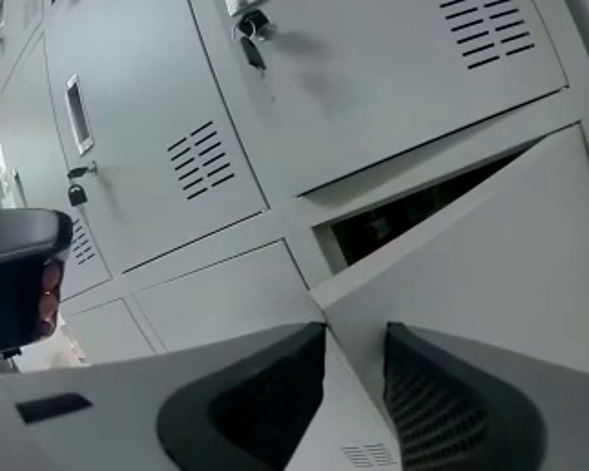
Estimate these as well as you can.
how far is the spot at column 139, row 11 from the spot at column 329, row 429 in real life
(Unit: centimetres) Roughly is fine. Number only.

58

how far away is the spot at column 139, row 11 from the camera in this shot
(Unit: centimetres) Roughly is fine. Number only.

25

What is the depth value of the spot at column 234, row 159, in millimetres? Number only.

262

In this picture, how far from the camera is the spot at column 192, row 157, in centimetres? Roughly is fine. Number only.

28

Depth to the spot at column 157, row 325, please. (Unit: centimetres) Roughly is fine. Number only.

39

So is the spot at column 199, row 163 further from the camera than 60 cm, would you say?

No.

